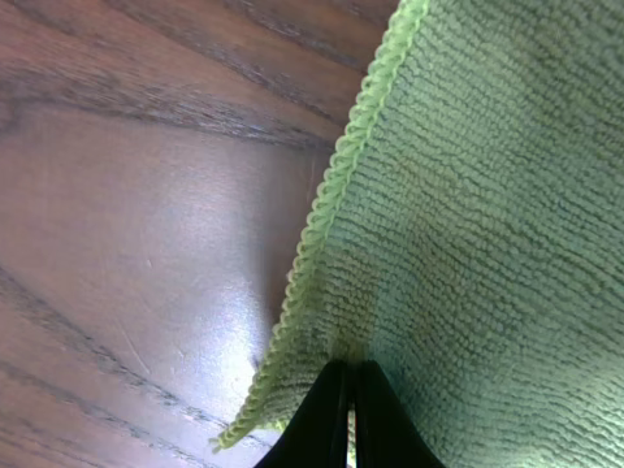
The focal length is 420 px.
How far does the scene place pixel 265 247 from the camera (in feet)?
0.293

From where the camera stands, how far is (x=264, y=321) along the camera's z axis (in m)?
0.094

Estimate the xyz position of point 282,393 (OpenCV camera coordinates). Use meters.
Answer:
(-0.006, 0.036, 0.096)

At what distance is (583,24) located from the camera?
68 mm

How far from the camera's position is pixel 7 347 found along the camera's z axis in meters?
0.106

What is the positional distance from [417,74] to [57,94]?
2.75 inches

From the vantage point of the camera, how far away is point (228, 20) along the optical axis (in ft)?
0.257

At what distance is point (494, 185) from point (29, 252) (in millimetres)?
99

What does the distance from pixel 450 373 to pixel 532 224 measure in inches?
1.44

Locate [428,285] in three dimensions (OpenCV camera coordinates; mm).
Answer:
(24, 11, 85)

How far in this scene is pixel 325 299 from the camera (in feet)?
0.292

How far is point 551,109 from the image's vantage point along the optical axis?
73 mm

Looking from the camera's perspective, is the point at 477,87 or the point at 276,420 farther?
the point at 276,420

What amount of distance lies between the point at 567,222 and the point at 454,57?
0.124ft

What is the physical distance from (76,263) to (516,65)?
0.098m

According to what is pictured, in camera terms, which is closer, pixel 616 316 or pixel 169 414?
pixel 616 316

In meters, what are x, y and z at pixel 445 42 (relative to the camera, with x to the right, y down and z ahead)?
(0.024, -0.034, 0.073)

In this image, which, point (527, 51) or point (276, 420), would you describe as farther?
point (276, 420)

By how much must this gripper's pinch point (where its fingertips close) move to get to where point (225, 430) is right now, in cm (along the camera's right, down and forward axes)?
(-2.8, 1.3, 0.8)

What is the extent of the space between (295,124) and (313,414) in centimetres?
5.2

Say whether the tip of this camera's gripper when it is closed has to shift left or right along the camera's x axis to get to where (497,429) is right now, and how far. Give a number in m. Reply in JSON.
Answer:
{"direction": "right", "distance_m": 0.034}

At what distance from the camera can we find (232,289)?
0.305 ft

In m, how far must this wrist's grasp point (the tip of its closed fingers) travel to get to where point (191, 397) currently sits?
0.037

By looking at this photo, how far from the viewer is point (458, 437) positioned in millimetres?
94
